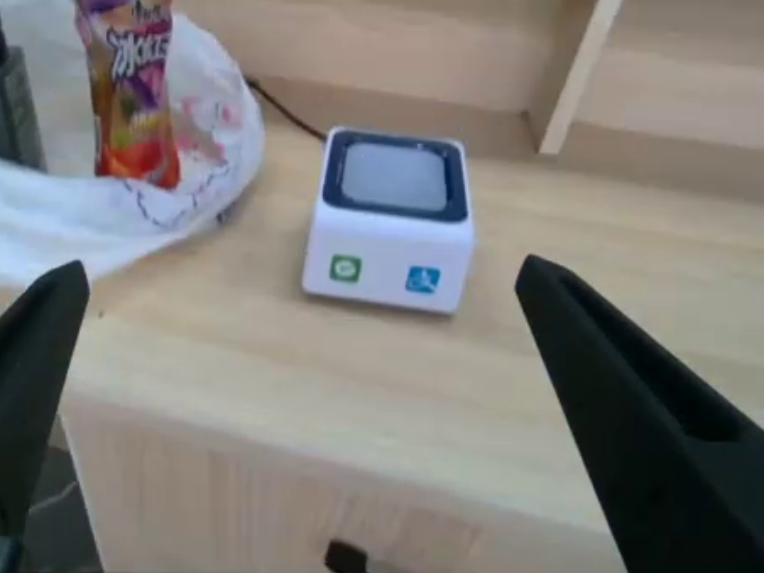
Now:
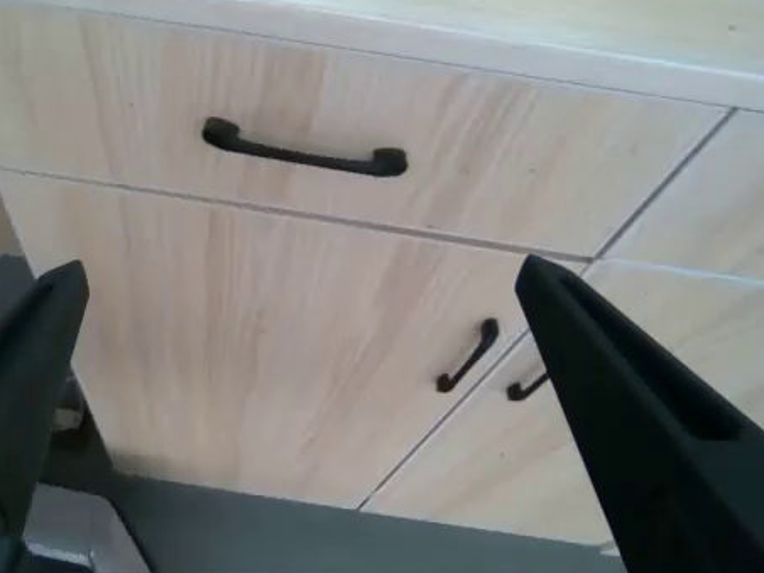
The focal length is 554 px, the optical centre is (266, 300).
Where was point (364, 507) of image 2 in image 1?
out of view
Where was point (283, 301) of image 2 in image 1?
out of view
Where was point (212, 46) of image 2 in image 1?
[360, 503]
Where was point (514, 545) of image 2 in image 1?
out of view
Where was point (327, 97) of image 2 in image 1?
[484, 561]
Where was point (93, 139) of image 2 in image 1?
[212, 531]
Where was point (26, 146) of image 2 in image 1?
[141, 520]
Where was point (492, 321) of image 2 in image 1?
out of view
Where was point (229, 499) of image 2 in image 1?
out of view
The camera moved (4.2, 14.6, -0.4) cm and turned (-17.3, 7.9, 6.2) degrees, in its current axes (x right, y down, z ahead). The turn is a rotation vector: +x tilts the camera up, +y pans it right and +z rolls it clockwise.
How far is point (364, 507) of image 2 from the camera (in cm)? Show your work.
Match in image 1: out of view, so can't triangulate
Estimated depth ≈ 112.3 cm
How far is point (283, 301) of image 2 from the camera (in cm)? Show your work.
Match in image 1: out of view, so can't triangulate
Estimated depth ≈ 51.3 cm
